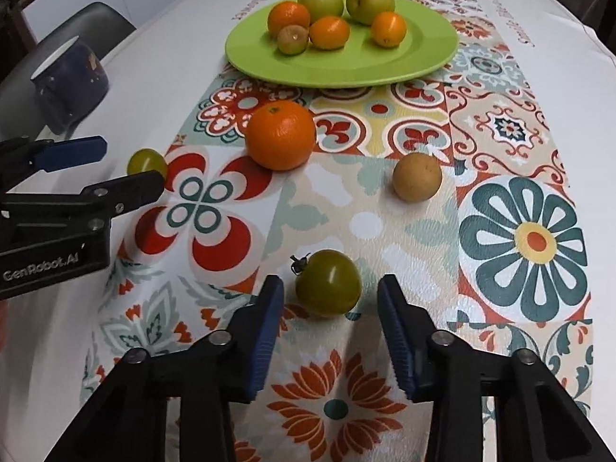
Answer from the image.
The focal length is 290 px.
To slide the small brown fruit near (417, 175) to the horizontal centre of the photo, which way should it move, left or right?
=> Left.
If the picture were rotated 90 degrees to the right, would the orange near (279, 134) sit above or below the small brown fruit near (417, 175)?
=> Above.
